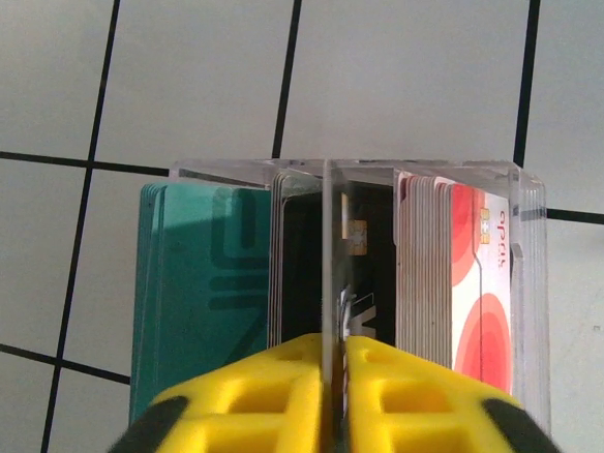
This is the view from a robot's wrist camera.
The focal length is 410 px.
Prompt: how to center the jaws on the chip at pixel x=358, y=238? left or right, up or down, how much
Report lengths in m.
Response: 0.007 metres right, 0.013 metres up

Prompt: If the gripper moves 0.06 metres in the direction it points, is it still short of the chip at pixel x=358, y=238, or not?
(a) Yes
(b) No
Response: b

